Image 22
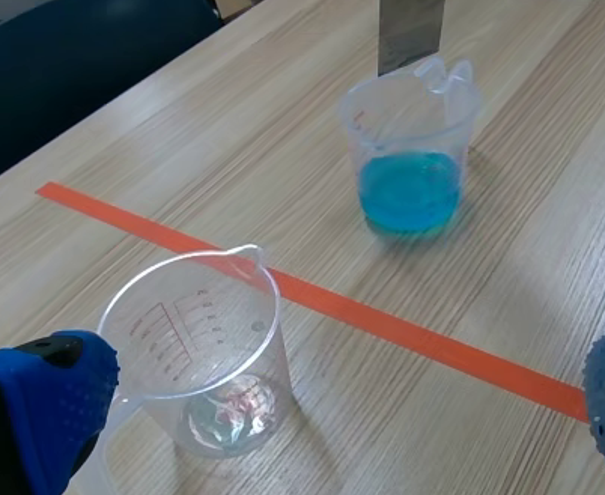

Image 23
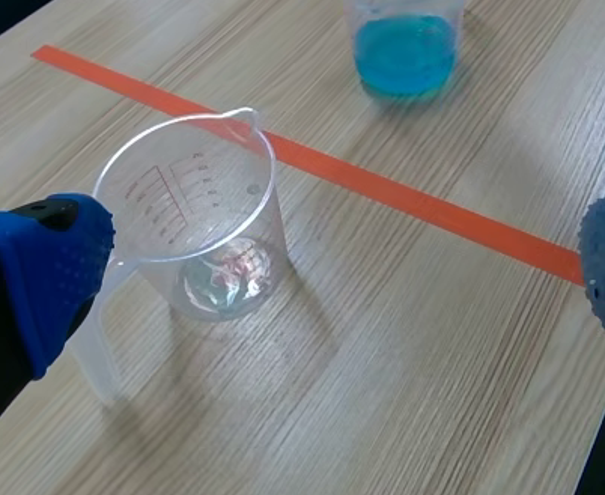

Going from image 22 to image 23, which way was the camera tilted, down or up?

down

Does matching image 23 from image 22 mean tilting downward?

yes

